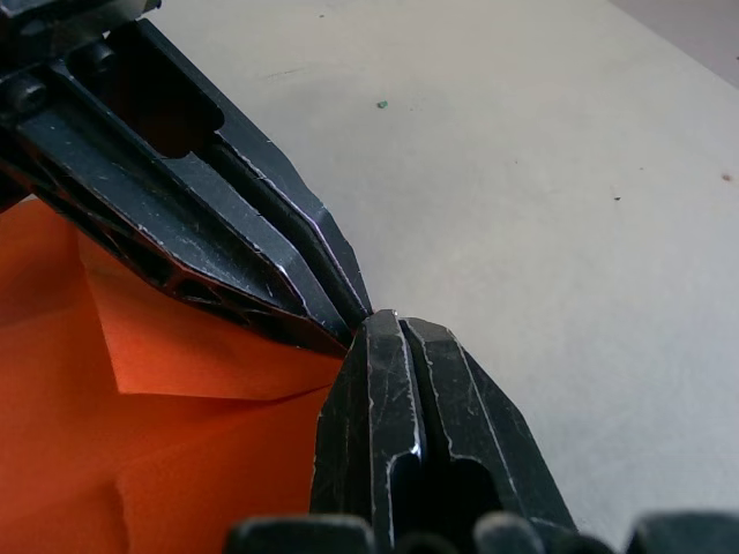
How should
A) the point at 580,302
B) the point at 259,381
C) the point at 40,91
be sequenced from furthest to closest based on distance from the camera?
the point at 580,302
the point at 259,381
the point at 40,91

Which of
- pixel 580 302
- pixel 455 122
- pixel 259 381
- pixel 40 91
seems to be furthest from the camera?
pixel 455 122

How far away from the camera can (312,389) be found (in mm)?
99

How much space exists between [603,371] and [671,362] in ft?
0.06

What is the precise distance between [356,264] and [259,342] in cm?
2.8

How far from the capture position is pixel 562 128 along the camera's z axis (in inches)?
6.33

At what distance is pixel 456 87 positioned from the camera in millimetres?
170

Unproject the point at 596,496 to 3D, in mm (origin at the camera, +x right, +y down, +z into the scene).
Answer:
(47, 46, 91)

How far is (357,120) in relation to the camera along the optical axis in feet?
0.51

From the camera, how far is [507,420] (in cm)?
6.6

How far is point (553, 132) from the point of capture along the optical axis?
159 millimetres

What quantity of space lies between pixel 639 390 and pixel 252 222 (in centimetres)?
9.7

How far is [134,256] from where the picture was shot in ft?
0.28

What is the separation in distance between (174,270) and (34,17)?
0.05 metres

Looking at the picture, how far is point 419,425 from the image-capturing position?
0.06 metres

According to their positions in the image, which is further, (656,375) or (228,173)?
(656,375)

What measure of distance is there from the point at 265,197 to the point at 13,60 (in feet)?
0.15

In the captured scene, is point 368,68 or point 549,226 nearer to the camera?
point 549,226

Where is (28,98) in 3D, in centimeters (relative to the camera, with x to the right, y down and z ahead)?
(-5.8, -3.0, 7.5)

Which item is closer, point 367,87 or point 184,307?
point 184,307

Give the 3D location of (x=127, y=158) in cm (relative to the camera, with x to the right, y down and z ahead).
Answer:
(-4.4, -2.1, 8.1)

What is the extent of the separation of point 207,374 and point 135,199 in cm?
3.9

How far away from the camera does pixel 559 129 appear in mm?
160
